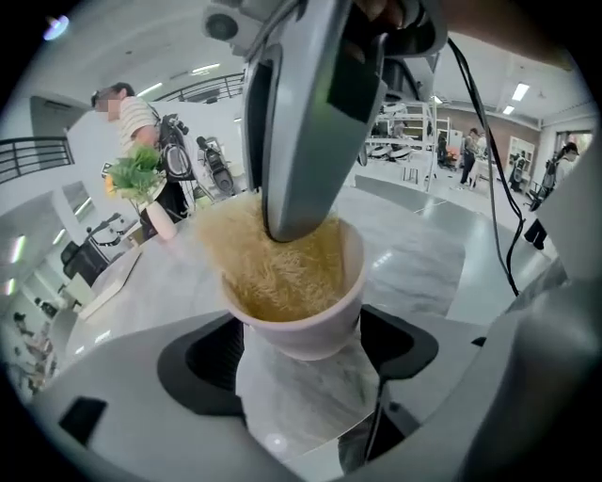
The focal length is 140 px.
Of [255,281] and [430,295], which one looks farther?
[430,295]

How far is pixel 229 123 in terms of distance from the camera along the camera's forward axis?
8.085ft

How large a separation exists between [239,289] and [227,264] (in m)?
0.02

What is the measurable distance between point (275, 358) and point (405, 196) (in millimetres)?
2727

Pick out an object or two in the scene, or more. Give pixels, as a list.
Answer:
- cup (309, 334)

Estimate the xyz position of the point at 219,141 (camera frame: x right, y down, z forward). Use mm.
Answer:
(-1837, -2170, 2516)

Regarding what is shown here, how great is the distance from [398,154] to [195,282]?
3.31 meters

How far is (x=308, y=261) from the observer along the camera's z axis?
0.08 m

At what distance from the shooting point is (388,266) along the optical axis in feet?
0.53

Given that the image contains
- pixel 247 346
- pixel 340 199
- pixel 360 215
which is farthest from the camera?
pixel 340 199

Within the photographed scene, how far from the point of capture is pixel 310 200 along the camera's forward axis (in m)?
0.07

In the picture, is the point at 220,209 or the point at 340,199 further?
the point at 340,199

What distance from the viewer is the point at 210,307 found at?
0.515 ft

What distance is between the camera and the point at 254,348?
11.4 cm

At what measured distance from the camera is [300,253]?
0.08 meters

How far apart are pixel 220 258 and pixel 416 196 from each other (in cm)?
283.7

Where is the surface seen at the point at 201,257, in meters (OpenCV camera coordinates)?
(-0.200, 0.036, 0.246)

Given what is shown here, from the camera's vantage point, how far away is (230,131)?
2.55 metres
